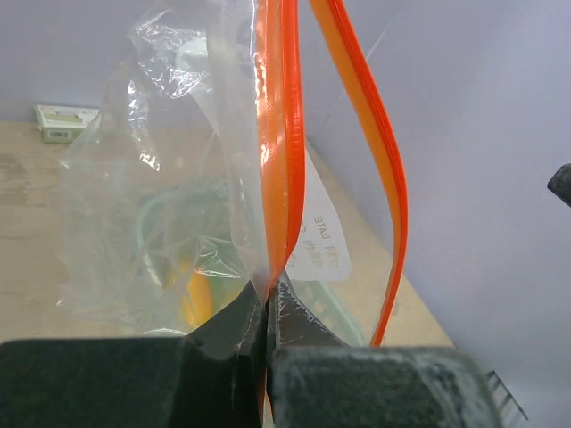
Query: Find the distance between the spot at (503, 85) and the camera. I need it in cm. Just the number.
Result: 64.8
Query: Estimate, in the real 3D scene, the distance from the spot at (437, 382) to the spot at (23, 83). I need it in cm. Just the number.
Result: 69.8
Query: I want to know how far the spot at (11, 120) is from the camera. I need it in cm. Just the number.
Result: 56.3
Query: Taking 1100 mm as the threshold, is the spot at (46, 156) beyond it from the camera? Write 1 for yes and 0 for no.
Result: 0
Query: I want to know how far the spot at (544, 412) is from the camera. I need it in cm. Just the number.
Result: 65.7
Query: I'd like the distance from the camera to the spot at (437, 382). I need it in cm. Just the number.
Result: 3.0
